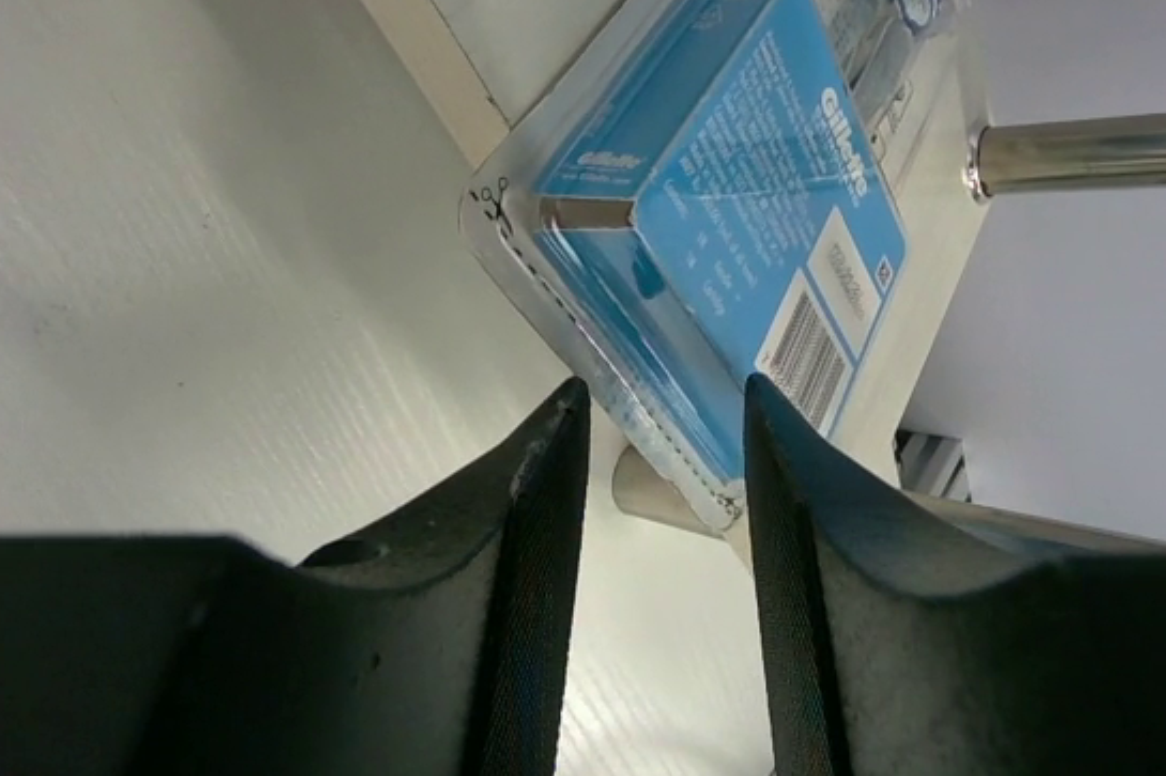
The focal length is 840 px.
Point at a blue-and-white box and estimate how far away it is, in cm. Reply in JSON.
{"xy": [724, 229], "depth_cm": 14.7}
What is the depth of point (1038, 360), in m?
0.433
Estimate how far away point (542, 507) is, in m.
0.092
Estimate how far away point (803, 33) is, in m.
0.166
